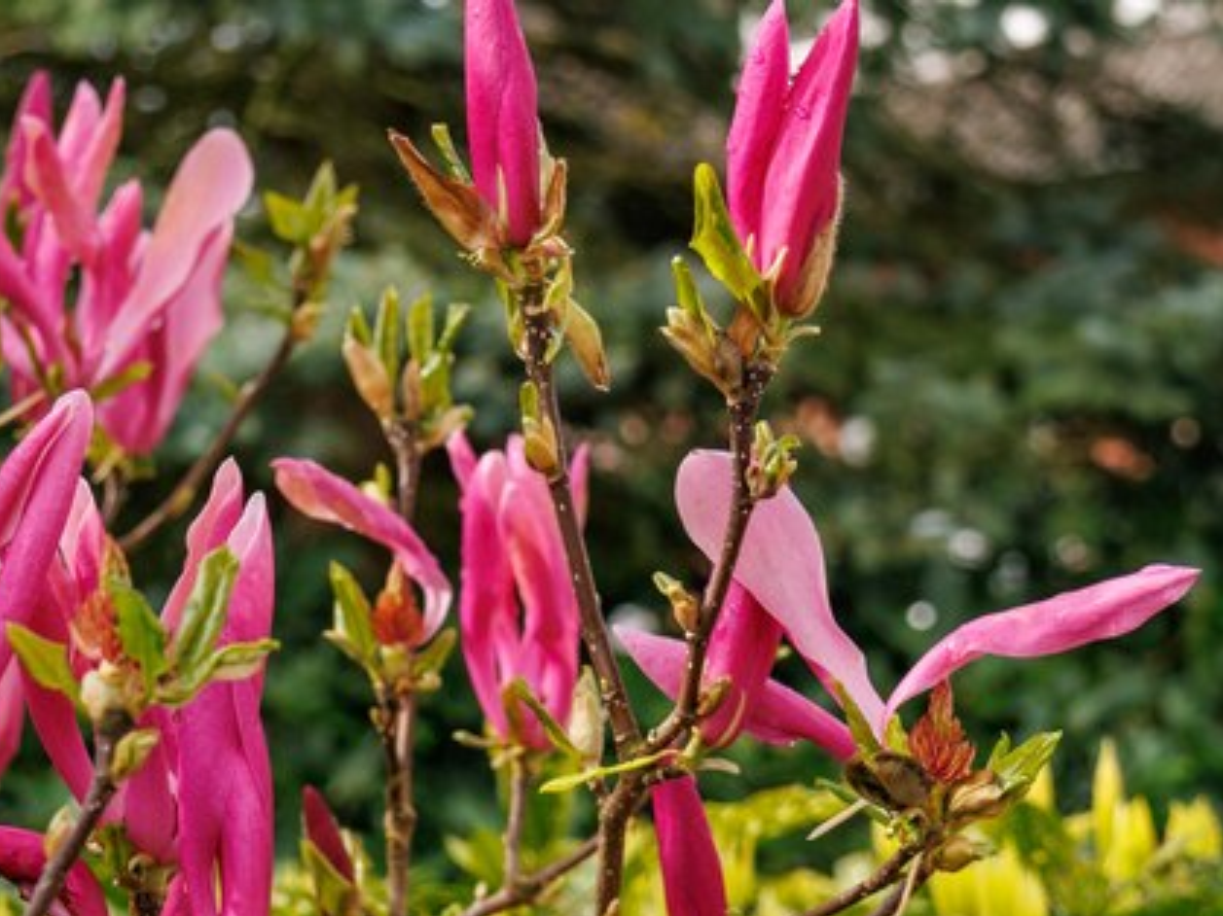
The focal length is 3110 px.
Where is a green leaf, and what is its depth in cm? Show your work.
Location: (725, 243)
Opposite edges: (699, 167), (757, 313)
Size in pixels = √((757 - 699)² + (313 - 167)²) = 157 px
Real size ≈ 2.7 cm
Depth = focal length × real size / size in pixels = 3110 × 2.7 / 157 = 53.5 cm
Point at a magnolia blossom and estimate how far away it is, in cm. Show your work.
Location: (827, 646)
Opposite edges: (629, 634), (1177, 599)
Size in pixels = √((1177 - 629)² + (634 - 599)²) = 549 px
Real size ≈ 9.9 cm
Depth = focal length × real size / size in pixels = 3110 × 9.9 / 549 = 56.1 cm
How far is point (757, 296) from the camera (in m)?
0.536
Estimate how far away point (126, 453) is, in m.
0.799
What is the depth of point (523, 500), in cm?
67.4
